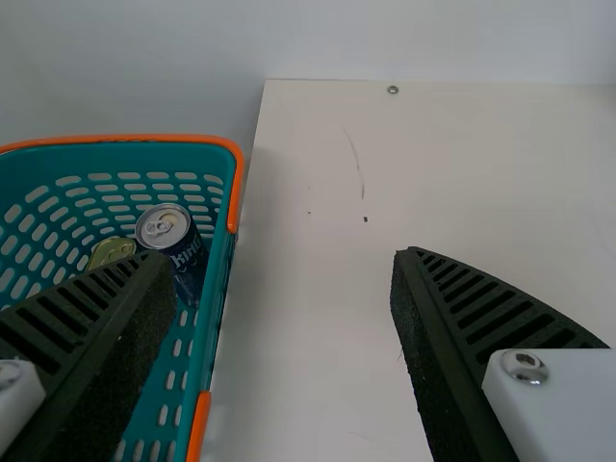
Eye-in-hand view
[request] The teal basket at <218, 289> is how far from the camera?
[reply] 29.5cm
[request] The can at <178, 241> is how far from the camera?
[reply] 36.2cm
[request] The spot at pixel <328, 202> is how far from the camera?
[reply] 39.7cm
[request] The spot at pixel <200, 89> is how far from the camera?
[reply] 52.5cm
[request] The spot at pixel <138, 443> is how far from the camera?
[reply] 40.3cm
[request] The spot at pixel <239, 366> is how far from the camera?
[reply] 31.0cm
